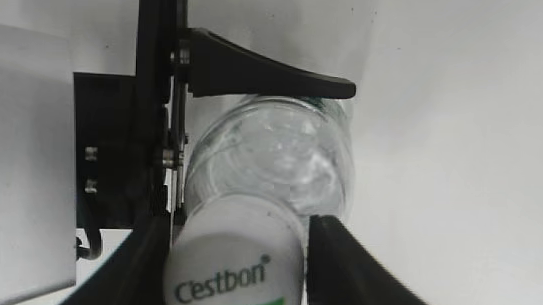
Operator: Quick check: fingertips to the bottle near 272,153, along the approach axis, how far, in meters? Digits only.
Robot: 0.037
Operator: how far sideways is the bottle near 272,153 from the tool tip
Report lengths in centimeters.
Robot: right by 1.1
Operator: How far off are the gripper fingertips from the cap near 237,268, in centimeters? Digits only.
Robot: 2.1
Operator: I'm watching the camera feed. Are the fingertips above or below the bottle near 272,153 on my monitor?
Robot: below
